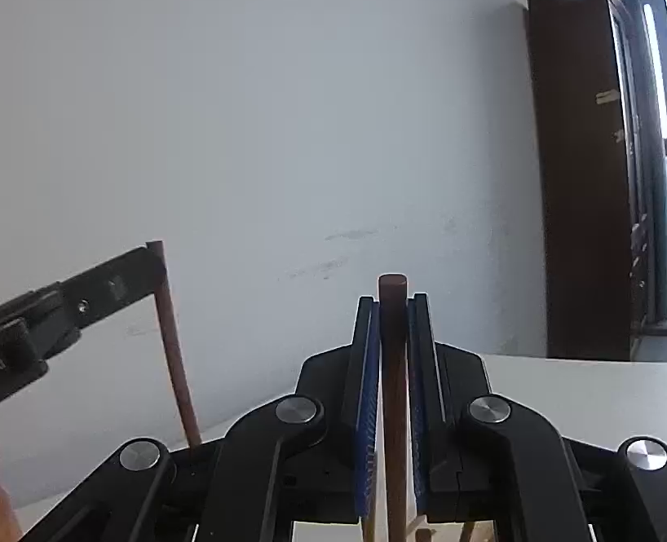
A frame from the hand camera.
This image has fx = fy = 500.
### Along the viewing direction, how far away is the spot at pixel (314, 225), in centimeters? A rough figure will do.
Around 114 cm.

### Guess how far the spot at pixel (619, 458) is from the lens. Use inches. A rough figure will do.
About 3 in from the camera.

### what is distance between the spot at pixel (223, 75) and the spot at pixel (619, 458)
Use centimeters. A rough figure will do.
roughly 99 cm

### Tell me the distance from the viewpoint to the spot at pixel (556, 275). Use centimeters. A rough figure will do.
Somewhere near 221 cm.

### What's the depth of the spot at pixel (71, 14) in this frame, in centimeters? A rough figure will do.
Its depth is about 68 cm.

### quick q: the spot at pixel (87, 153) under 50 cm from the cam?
No.

